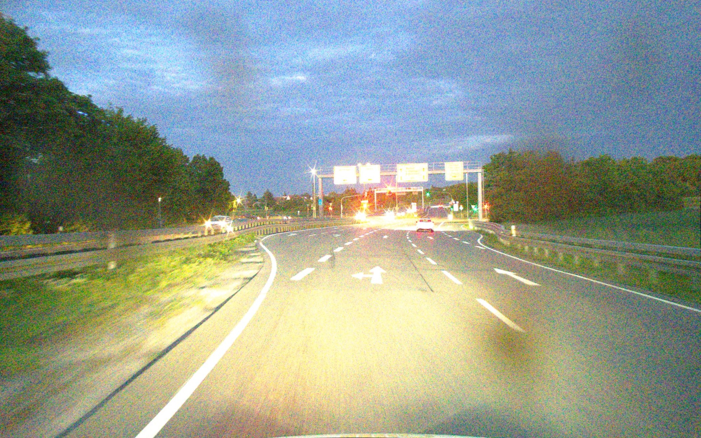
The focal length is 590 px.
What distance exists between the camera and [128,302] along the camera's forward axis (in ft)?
34.0

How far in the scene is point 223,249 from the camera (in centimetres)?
2585

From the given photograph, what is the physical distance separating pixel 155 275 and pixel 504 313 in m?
9.19

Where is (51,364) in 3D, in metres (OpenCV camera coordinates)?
(-3.22, 1.50, 6.23)

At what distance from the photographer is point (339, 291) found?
12.1 m

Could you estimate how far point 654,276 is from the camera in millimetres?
14709

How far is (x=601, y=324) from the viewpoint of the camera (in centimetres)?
855

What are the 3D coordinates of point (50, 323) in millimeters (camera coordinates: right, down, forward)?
(-4270, 1437, 8243)

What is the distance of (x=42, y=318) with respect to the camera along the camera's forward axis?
849cm

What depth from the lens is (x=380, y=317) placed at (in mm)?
8953

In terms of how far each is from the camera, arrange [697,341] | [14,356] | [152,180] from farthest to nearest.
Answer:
[152,180]
[697,341]
[14,356]

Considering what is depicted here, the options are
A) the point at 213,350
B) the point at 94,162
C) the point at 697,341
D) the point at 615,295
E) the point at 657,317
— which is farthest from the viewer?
the point at 94,162

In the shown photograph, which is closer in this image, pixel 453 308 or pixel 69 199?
pixel 453 308

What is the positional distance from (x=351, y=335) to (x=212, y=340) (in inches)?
68.5

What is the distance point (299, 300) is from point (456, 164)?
69.3 meters

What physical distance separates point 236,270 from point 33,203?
30495mm

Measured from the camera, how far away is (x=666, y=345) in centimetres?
718

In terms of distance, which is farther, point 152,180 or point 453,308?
point 152,180

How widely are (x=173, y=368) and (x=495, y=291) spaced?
26.2 feet

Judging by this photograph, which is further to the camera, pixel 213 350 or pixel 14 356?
pixel 213 350

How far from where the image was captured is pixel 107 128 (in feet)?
130

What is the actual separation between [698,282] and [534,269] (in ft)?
17.3

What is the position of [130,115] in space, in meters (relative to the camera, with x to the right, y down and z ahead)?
(-19.29, -8.13, 50.35)
